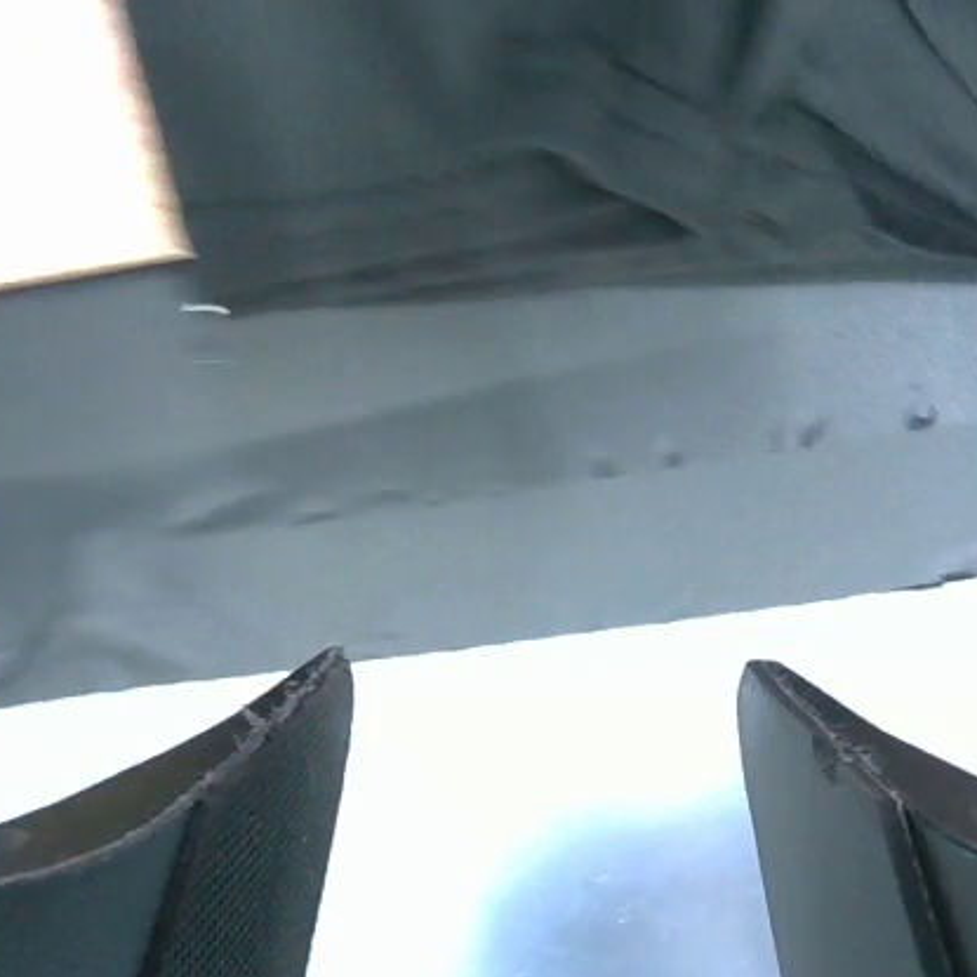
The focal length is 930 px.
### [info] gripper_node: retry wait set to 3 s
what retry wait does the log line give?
3 s

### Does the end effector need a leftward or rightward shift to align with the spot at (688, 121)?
Right, judging by the image.

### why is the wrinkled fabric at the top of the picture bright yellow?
it isn't yellow, the wrinkled fabric up there is a dark grey-green.

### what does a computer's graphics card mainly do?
it does the heavy calculations needed to draw images and video on the screen.

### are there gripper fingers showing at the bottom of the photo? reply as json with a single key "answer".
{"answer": "yes"}

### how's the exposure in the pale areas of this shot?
the pale areas are badly overexposed, mostly blown out to plain white.

